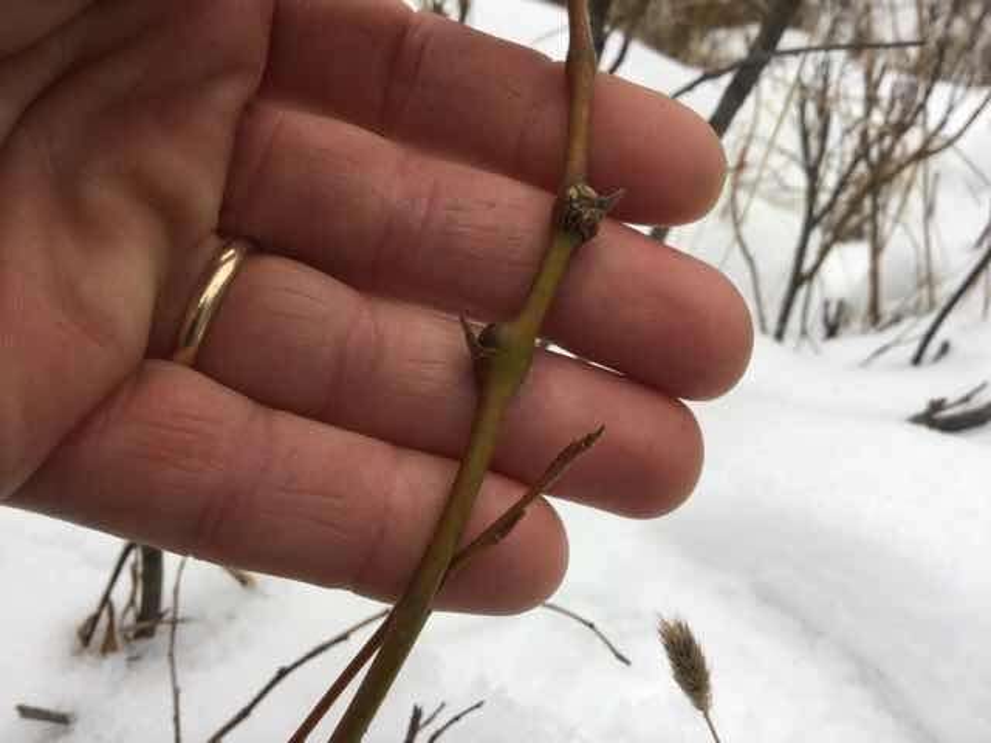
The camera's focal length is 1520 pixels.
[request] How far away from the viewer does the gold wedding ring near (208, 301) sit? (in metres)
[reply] 0.222
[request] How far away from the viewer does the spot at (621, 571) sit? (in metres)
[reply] 0.267
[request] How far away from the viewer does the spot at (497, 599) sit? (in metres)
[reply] 0.214
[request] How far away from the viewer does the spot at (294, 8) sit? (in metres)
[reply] 0.229
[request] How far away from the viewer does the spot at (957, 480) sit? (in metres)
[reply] 0.272
